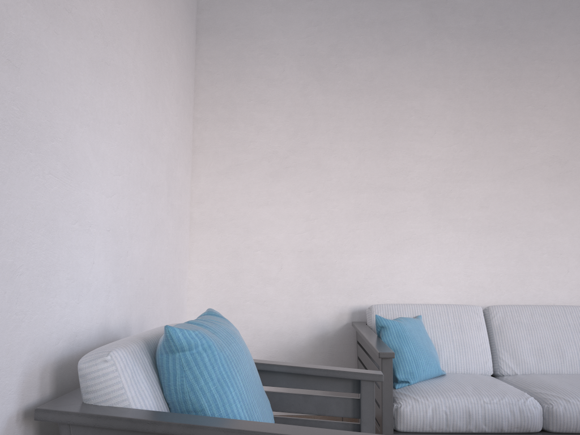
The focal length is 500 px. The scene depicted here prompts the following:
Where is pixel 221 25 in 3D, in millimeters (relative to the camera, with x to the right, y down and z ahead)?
(-437, -1230, 3214)

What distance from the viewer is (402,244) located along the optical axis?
3088 mm

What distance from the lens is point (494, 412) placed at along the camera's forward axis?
2197 mm

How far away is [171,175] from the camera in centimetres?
253

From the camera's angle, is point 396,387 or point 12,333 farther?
point 396,387

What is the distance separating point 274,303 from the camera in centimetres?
303

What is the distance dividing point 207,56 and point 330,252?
57.4 inches

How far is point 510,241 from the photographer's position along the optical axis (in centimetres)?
311

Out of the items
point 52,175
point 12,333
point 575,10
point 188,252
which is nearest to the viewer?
point 12,333

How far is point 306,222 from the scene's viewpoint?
3090mm

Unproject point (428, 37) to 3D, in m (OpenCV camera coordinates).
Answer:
(0.89, -1.16, 3.24)

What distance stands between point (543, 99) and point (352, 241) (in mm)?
1534

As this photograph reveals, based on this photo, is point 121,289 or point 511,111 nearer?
point 121,289

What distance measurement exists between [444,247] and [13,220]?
101 inches

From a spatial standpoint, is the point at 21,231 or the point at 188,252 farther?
the point at 188,252

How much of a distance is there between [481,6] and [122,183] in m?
2.69

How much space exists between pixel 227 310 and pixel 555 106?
2436mm

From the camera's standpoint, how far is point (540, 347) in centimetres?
275

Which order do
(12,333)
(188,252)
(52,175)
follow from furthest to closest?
1. (188,252)
2. (52,175)
3. (12,333)

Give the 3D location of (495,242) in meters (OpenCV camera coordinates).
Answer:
(1.27, 0.15, 3.10)

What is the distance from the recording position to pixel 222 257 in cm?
306

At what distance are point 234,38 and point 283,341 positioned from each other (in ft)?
6.32

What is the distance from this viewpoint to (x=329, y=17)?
324cm
